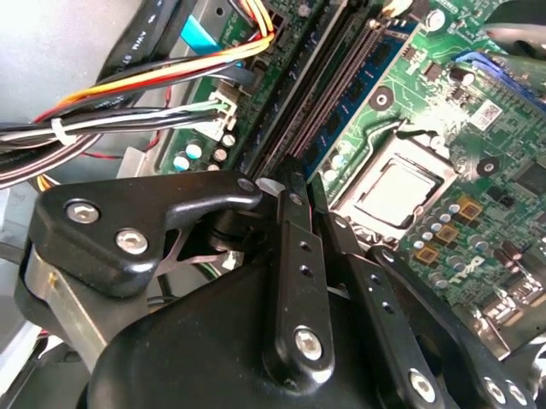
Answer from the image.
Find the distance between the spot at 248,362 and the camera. 6.5 cm.
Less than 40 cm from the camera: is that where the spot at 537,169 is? yes
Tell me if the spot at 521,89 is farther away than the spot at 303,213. yes
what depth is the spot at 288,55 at Around 14.9 cm.
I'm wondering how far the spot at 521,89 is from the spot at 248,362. Best guess: 16.7 cm.
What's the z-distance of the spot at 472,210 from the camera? It's 19.1 cm away.
